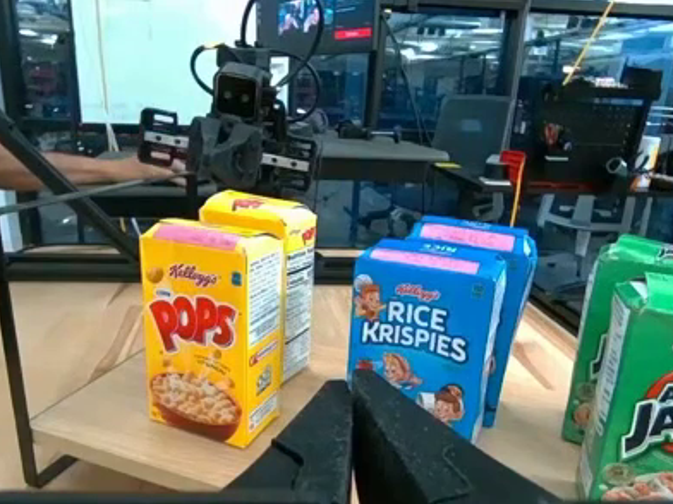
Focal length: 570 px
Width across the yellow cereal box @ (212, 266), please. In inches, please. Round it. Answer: 3 inches.
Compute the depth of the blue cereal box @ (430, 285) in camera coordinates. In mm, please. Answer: 270 millimeters.
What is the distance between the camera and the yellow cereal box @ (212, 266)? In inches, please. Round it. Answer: 12 inches.
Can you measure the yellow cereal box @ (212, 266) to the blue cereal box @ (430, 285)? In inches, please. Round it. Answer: 5 inches.
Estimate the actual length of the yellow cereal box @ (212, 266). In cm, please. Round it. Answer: 12 centimeters.
